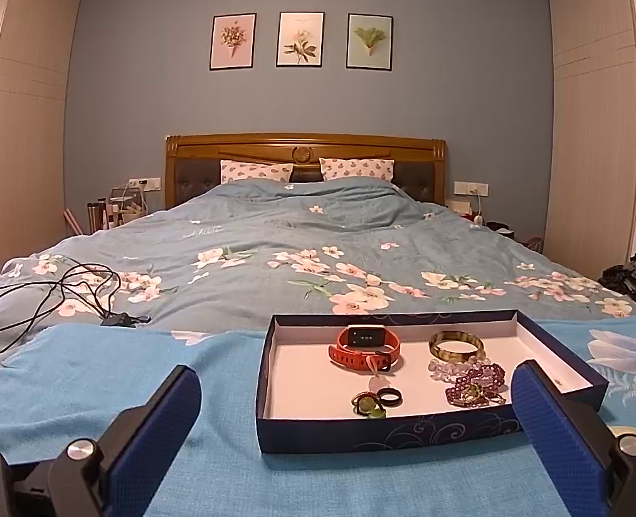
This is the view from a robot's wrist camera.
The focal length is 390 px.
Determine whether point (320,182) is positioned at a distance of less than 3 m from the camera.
Yes.
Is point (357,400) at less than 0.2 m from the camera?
No.
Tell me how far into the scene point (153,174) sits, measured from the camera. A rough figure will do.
2.4 m.
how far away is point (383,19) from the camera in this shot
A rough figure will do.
2.2 m.
